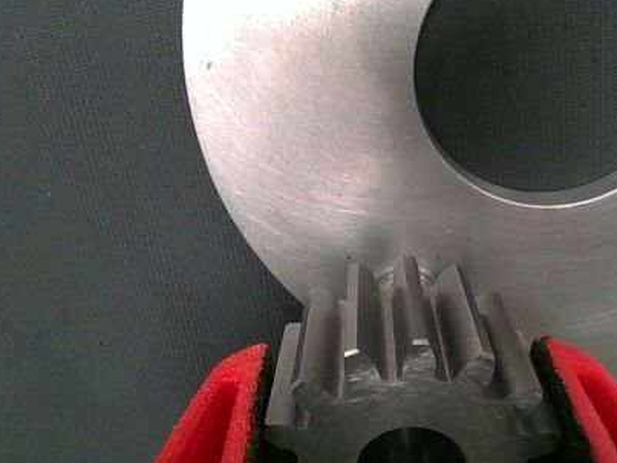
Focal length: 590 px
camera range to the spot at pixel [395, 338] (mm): 83
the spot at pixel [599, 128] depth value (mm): 108
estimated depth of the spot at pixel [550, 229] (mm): 112
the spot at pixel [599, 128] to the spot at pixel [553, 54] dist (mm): 17
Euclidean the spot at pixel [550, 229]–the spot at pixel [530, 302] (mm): 16
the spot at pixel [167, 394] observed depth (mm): 153
